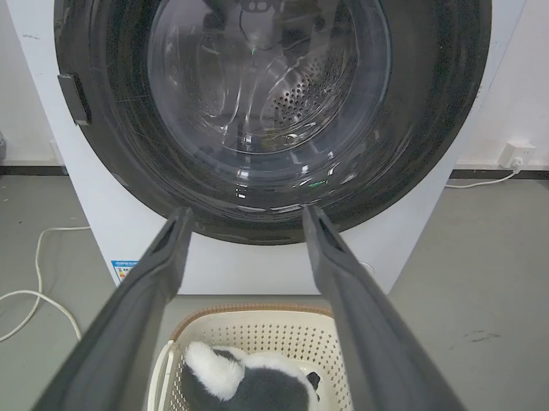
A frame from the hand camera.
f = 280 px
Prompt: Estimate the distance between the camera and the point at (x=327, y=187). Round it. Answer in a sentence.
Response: The camera's distance to the point at (x=327, y=187) comes out to 41 cm.

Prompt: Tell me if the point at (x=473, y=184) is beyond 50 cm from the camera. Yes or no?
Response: yes

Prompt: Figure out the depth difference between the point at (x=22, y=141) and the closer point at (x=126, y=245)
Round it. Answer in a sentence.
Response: Taking the point at (x=126, y=245) as the reference, the point at (x=22, y=141) is farther away by 42 cm.

